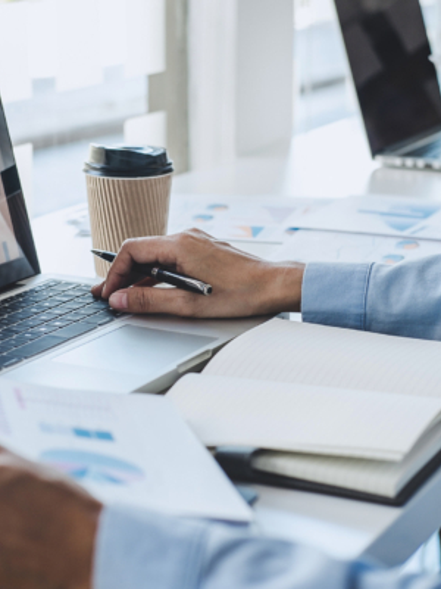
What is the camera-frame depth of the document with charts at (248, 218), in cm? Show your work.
Edge pixels: (173, 195), (328, 202)
True size across the view: about 23.9 cm
Size in pixels = sqrt((328 - 173)^2 + (202 - 195)^2) = 155 px
Focal length: about 820 px
Depth = focal length * true size / size in pixels = 820 * 23.9 / 155 = 126.4 cm
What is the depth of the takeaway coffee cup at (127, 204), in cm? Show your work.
Edge pixels: (114, 145), (115, 253)
True size across the view: about 13.0 cm
Size in pixels = sqrt((115 - 114)^2 + (253 - 145)^2) = 108 px
Depth = focal length * true size / size in pixels = 820 * 13.0 / 108 = 98.7 cm
